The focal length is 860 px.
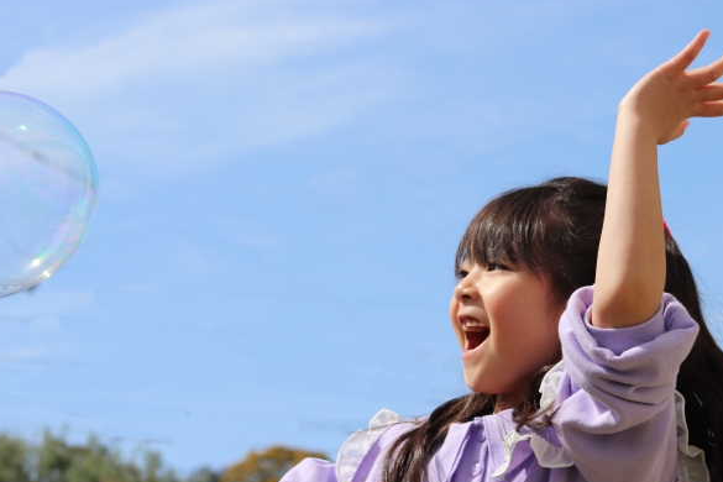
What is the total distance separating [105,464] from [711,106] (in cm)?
670

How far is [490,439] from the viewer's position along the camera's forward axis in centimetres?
130

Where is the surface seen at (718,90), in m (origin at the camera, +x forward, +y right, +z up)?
(1.24, 0.51, 0.22)

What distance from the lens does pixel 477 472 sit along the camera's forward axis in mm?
1275

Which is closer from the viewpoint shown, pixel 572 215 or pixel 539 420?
pixel 539 420

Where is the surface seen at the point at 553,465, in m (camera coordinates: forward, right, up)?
(1.19, 0.26, -0.31)

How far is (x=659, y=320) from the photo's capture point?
110 cm

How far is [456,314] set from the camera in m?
1.41

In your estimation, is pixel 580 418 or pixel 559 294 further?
pixel 559 294

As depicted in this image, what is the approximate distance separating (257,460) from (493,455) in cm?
490

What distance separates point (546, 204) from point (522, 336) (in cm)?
25

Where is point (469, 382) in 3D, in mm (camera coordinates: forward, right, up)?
(1358, 169, -222)

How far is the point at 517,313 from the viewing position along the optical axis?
1.33m

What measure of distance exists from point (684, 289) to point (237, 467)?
519 cm

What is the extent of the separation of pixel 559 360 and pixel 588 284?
0.13 m

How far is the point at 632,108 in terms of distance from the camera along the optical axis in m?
1.21

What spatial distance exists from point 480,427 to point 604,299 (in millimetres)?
356

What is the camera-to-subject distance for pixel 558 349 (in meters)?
1.35

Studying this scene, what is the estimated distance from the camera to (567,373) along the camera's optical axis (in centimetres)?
117

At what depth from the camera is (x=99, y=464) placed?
7.07 metres

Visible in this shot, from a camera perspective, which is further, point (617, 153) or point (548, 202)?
point (548, 202)
